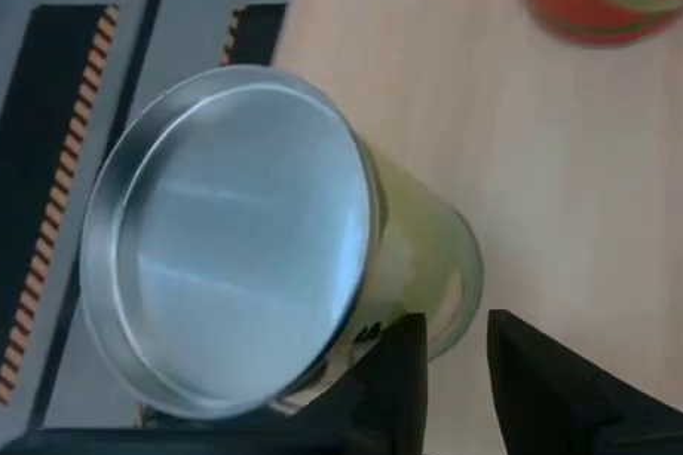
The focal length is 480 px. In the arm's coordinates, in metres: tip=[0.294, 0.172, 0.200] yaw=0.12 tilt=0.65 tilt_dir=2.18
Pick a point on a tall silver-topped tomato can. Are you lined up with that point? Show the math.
Tall silver-topped tomato can: at (270, 241)
Going straight down, the gripper lands at: (499, 340)
Offset right in the image ≈ -0.029 m
Offset up in the image ≈ 0.018 m
Image right, in the arm's axes = (cos(yaw), sin(yaw)) = (cos(0.12), sin(0.12)) = (0.993, 0.120)
Image up, in the arm's axes = (-sin(yaw), cos(yaw)) = (-0.120, 0.993)
Move = offset right × image right + offset up × image up = -0.029 × (0.993, 0.120) + 0.018 × (-0.120, 0.993) = (-0.031, 0.014) m
Target = tip + move = (0.294, 0.172) + (-0.031, 0.014) = (0.263, 0.186) m
Distance to move = √((-0.031)² + 0.014²) = 0.034 m
Lined up (within 0.02 m)? 0.034 ≥ 0.02, so no
